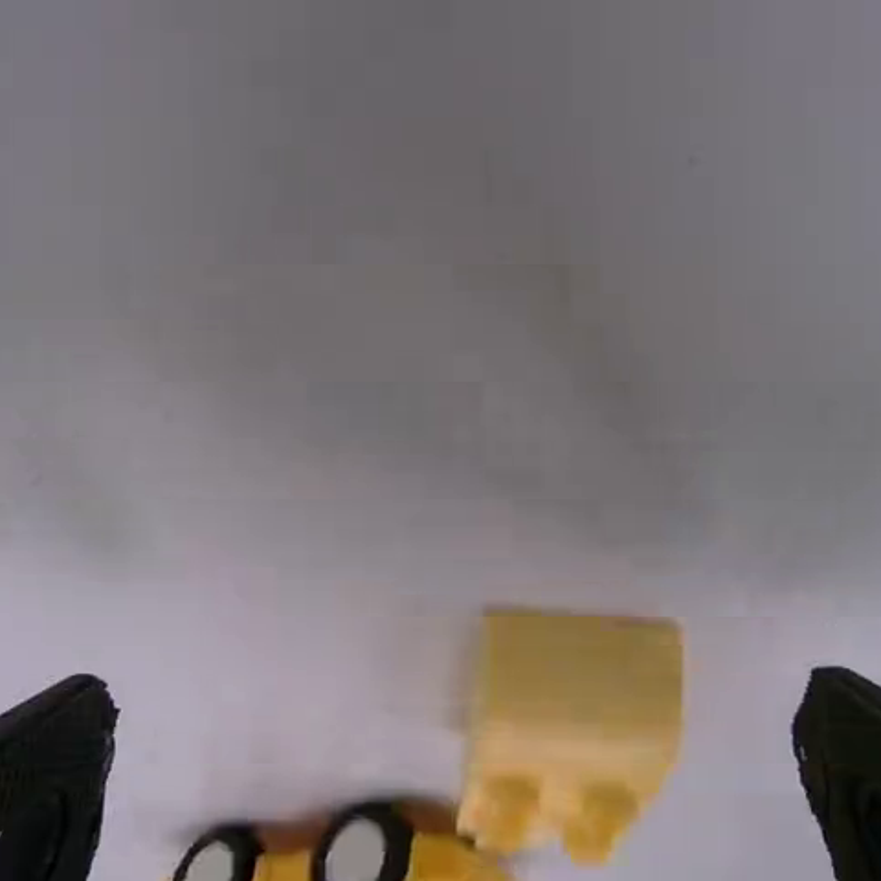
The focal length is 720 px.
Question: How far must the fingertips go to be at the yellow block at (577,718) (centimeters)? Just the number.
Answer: 2.7

